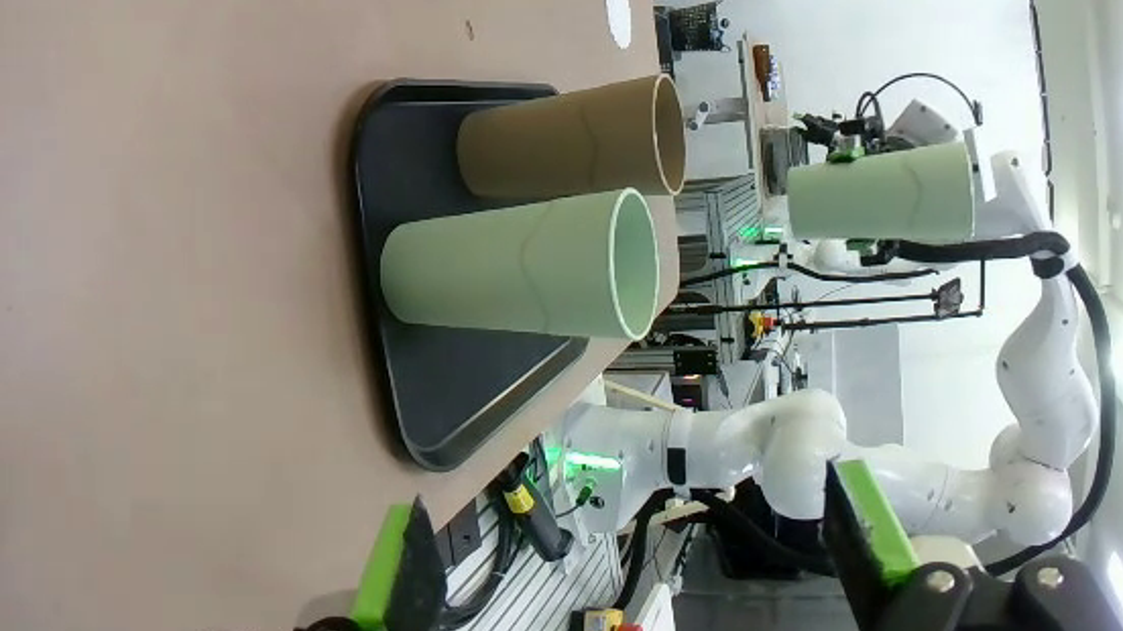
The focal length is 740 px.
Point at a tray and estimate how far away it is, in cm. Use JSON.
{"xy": [454, 385], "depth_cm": 52.2}
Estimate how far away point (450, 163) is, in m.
0.524
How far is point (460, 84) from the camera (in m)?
0.519
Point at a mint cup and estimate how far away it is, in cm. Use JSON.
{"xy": [566, 265], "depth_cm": 38.5}
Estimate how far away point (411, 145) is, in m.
0.479
